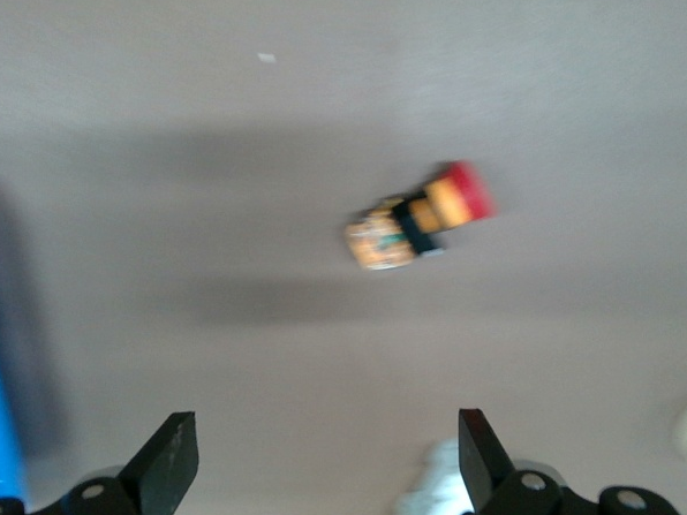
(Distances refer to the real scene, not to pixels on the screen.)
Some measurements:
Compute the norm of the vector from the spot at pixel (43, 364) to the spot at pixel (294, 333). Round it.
About 0.18 m.
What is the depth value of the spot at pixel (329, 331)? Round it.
About 0.30 m.
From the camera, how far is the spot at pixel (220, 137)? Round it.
About 0.27 m.
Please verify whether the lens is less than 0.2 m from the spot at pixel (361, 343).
No.
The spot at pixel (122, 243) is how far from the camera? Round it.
About 0.29 m.
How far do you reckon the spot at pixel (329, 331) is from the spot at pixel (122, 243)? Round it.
About 0.14 m.
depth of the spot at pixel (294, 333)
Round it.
About 0.30 m.
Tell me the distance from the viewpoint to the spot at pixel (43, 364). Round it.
About 0.32 m.
